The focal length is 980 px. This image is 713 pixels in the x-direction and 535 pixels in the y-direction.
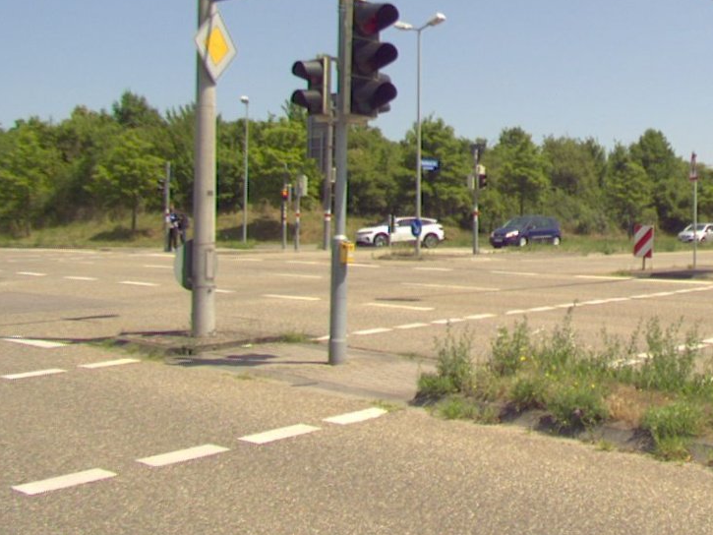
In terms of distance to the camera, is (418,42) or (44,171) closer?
(418,42)

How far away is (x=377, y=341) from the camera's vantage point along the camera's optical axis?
11.9m

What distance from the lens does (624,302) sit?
16024 mm

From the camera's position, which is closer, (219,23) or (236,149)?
(219,23)

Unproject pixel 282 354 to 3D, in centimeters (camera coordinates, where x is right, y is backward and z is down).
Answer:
(-74, -1101, 90)

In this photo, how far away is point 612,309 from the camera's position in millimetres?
14940

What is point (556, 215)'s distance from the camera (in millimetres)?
76323

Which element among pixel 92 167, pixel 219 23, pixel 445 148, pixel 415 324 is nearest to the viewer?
pixel 219 23

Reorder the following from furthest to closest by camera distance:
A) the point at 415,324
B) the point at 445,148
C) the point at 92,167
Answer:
the point at 92,167 > the point at 445,148 > the point at 415,324

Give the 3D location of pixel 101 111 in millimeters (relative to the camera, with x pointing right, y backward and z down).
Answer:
(-18562, -78002, -11461)

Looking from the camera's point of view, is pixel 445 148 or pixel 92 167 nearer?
pixel 445 148

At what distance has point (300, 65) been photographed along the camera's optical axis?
31.3 ft

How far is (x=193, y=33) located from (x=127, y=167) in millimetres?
51663

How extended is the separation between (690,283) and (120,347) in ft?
40.9

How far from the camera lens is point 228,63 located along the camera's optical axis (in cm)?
1191

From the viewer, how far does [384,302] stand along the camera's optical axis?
1717 cm

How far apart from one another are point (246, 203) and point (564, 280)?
1558 inches

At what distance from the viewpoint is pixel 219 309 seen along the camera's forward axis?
54.1 ft

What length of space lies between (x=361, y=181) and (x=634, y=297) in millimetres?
49729

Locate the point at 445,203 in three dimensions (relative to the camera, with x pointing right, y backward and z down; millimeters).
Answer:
(5781, -63214, -4042)

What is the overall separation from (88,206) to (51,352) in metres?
58.7

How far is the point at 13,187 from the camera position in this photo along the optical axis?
67030 millimetres

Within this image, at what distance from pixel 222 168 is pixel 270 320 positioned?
5238cm
